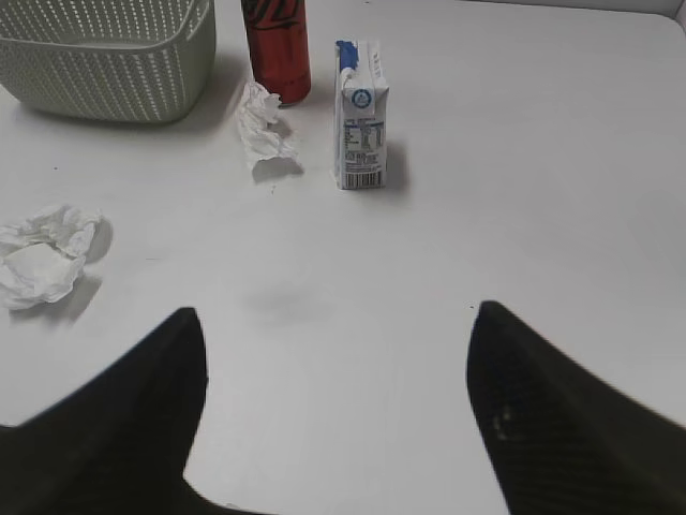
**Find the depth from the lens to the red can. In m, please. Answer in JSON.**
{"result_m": 0.460}

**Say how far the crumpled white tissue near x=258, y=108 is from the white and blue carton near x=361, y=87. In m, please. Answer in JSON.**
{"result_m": 0.130}

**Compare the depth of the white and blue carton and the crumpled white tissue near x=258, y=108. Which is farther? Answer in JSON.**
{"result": "crumpled white tissue"}

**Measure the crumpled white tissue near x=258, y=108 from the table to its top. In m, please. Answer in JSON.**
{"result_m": 0.038}

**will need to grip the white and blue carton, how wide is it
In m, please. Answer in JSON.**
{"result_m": 0.037}

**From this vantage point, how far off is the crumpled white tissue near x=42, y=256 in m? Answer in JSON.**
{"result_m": 0.396}

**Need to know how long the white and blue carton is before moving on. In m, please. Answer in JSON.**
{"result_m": 0.118}

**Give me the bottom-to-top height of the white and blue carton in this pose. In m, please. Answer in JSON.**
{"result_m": 0.104}

